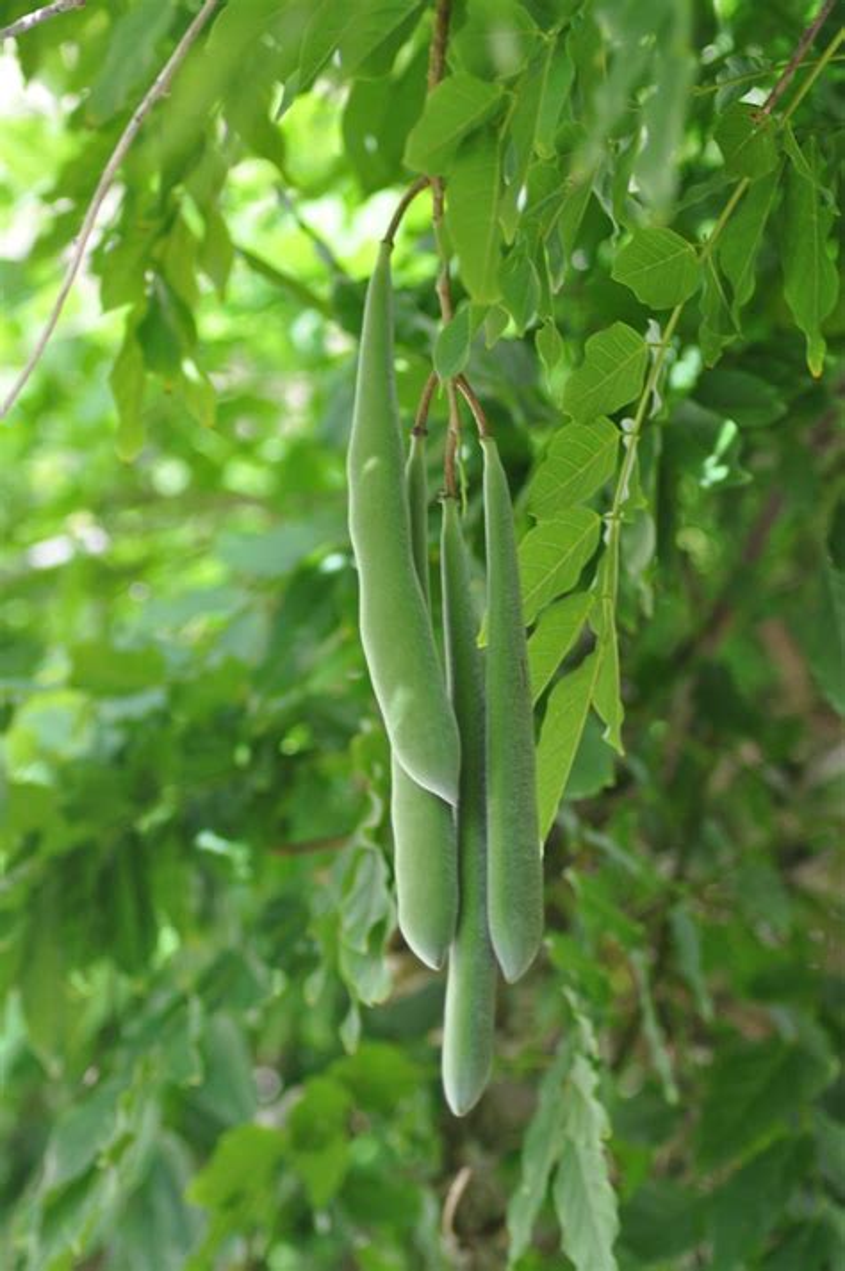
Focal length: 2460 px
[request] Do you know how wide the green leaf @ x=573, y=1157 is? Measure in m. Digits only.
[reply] 0.023
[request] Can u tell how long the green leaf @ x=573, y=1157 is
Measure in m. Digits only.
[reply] 0.074
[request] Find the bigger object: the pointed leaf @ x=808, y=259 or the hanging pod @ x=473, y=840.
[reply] hanging pod
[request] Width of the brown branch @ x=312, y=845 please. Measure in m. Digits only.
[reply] 0.004
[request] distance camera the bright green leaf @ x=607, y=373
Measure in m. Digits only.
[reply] 0.560
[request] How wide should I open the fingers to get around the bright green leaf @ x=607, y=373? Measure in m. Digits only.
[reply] 0.015
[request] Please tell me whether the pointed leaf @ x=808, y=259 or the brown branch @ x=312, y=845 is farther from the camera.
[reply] brown branch
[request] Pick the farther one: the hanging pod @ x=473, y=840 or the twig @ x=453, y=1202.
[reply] twig
